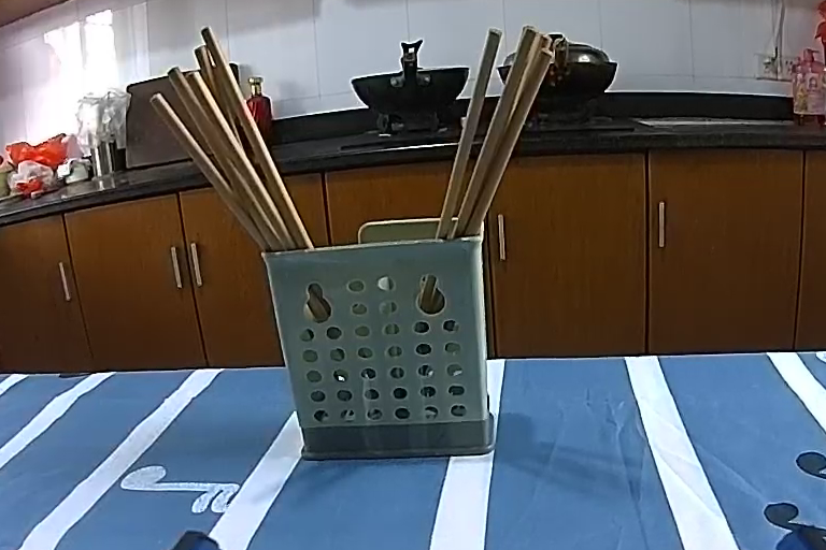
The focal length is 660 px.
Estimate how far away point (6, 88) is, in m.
1.814
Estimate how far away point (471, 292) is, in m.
0.385
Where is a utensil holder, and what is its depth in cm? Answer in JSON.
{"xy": [382, 321], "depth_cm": 39.1}
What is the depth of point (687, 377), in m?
0.521
